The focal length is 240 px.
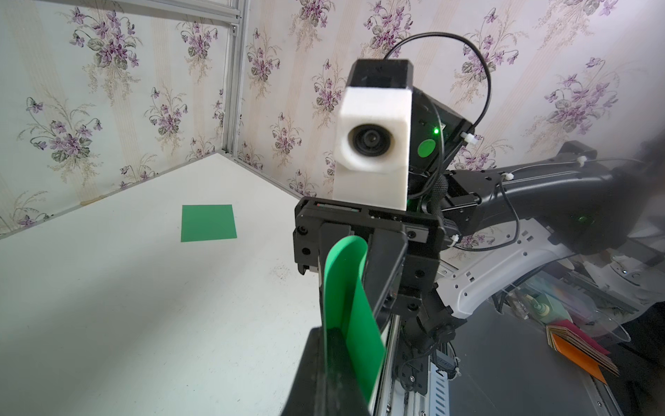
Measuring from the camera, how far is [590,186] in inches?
11.02

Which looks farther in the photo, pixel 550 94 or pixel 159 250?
pixel 550 94

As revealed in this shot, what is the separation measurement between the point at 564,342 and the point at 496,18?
79.5 centimetres

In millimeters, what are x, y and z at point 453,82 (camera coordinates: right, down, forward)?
(299, -292, 583)

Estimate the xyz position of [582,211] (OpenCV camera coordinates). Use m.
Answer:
(0.316, 0.004, 0.302)

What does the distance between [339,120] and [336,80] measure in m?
0.653

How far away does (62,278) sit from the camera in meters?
0.393

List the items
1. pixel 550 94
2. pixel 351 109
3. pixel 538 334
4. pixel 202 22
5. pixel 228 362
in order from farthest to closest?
1. pixel 538 334
2. pixel 202 22
3. pixel 550 94
4. pixel 228 362
5. pixel 351 109

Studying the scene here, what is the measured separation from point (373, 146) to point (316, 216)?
0.220 feet

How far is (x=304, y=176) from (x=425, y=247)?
720 mm

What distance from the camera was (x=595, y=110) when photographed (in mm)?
508

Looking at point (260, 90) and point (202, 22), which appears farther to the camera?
point (260, 90)

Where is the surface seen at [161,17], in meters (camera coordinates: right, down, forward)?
(-0.382, -0.400, 0.514)

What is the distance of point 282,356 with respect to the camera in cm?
42.2

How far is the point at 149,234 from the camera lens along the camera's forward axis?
506 millimetres

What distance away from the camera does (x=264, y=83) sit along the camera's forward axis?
757 mm

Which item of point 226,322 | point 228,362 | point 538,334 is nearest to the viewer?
point 228,362

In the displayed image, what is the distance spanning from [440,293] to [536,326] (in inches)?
19.54

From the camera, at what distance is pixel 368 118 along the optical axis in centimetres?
9.7

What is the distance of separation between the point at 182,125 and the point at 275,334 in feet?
2.028

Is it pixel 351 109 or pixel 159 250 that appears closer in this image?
pixel 351 109

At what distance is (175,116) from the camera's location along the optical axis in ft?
2.147

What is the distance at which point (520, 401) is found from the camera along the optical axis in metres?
0.515
